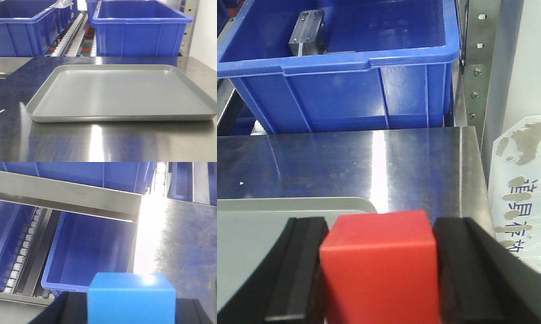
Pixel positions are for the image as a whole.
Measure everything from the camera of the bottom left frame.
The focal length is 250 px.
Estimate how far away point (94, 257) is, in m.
1.043
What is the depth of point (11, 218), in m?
0.957
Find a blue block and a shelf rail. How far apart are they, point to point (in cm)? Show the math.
Blue block: pixel (130, 321), depth ~ 9.3 cm
Shelf rail: pixel (55, 194), depth ~ 55.4 cm
Gap across the image ~ 22.6 cm
Depth gap = 55.4 - 9.3 = 46.1 cm
Distance = sqrt(gap across the image**2 + depth gap**2) = sqrt(22.6**2 + 46.1**2) = 51.3 cm
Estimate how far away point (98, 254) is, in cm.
105.5
